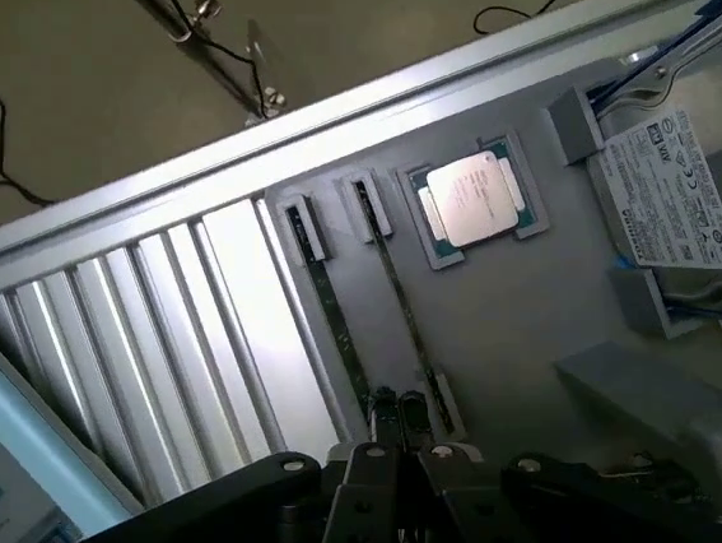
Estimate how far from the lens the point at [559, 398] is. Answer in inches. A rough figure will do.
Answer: About 11 inches.
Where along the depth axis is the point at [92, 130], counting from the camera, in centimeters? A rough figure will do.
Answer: About 114 centimeters.
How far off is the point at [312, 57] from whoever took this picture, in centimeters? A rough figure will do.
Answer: About 113 centimeters.
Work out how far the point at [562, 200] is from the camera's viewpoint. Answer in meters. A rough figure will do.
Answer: About 0.27 meters.
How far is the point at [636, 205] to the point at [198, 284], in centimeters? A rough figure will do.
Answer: About 23 centimeters.
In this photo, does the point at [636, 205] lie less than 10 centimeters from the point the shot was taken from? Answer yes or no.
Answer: No.
